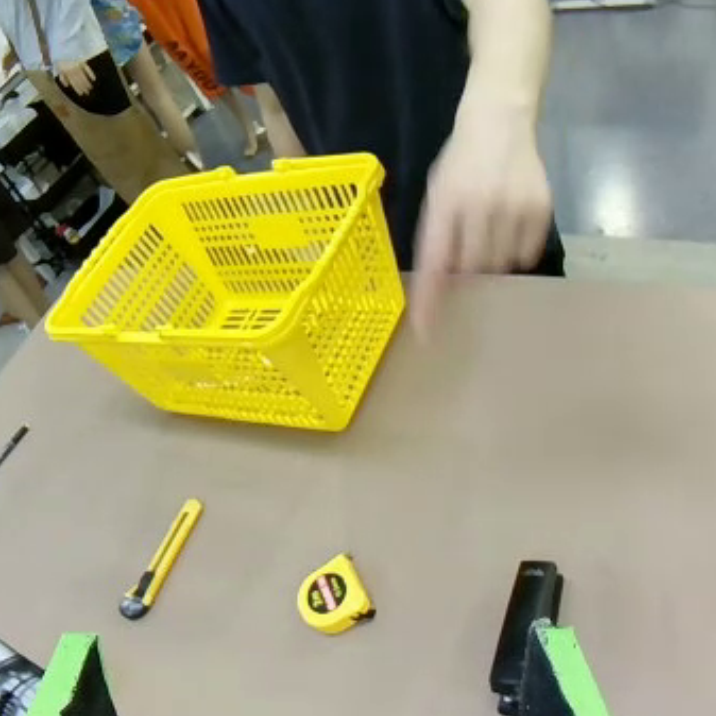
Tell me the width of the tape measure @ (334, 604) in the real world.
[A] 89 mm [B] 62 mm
B
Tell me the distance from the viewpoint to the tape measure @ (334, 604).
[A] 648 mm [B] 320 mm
A
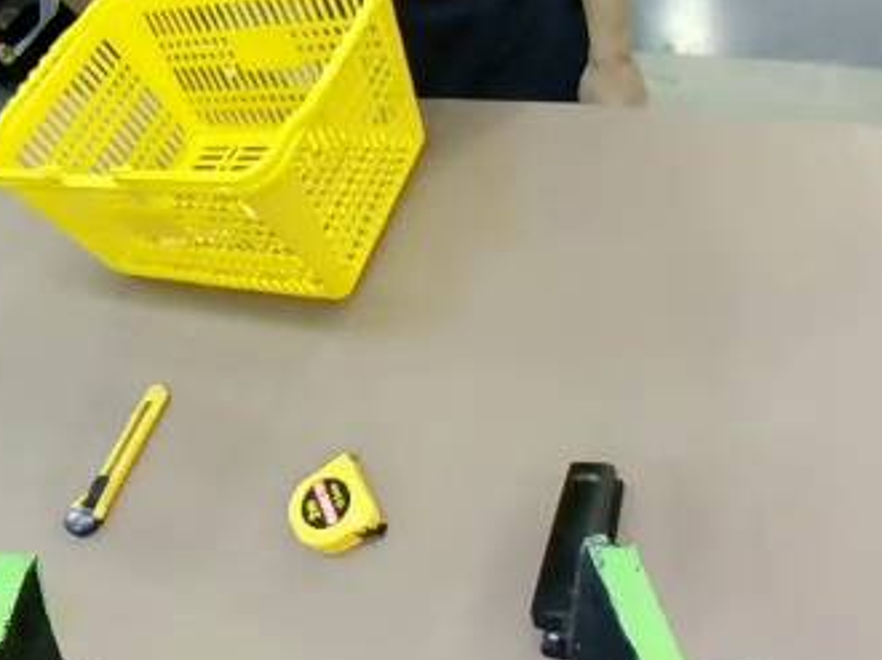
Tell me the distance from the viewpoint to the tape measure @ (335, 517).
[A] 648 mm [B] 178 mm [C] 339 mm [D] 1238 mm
A
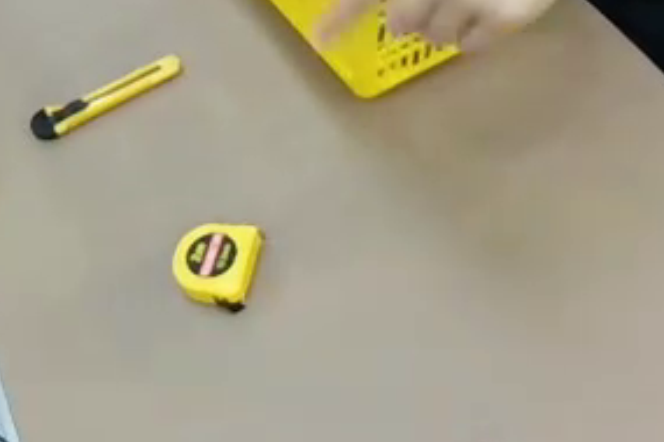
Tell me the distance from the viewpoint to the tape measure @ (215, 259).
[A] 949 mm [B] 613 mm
B
